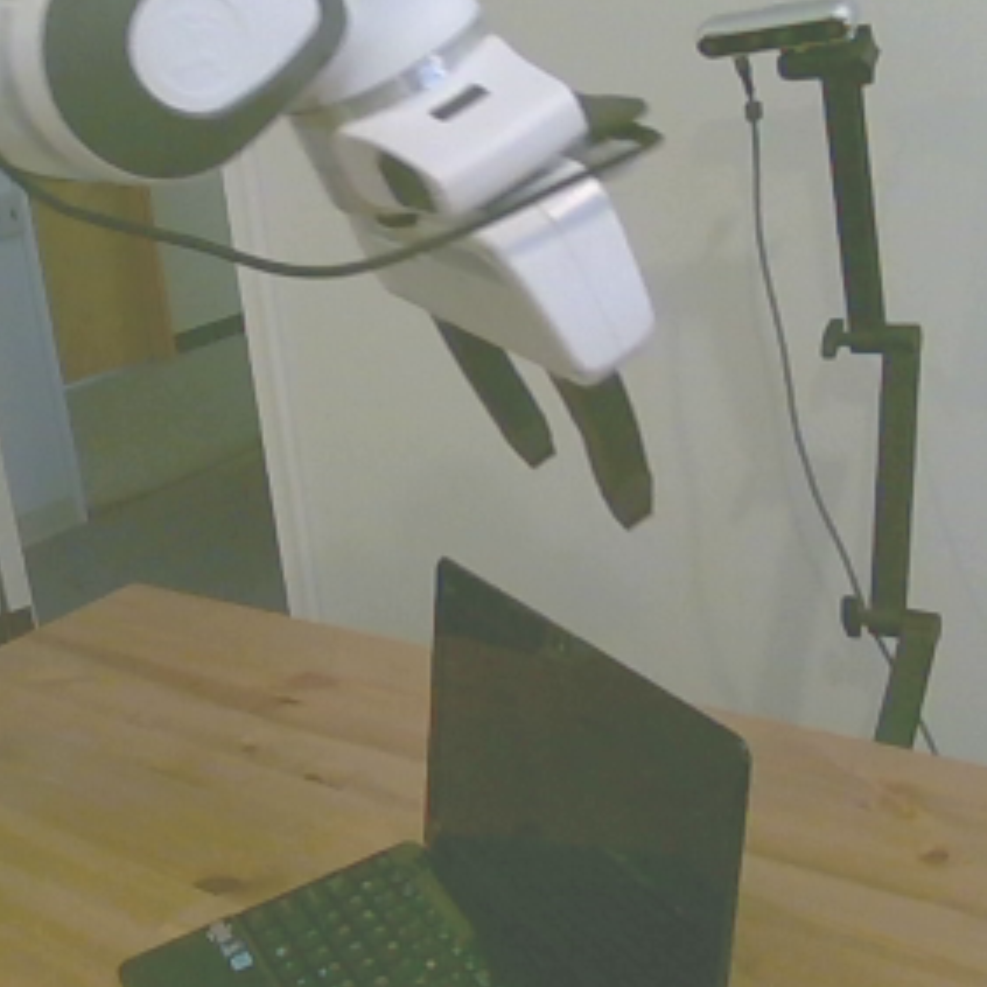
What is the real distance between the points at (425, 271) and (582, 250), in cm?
12.3
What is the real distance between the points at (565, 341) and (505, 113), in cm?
8.5
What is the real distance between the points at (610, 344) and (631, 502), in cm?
11.2
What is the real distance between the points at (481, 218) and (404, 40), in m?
0.073
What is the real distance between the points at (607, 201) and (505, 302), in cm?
6.3
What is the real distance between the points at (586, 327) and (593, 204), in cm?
4.4
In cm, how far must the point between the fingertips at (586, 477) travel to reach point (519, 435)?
4.4
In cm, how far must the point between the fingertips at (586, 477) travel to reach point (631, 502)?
4.9
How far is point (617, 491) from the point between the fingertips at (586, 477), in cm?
5.4
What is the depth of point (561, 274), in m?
0.496
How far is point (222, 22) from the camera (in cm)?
45.7
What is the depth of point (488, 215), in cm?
49.8
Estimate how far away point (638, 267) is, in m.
0.505
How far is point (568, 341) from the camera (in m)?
0.504
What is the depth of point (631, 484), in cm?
59.3
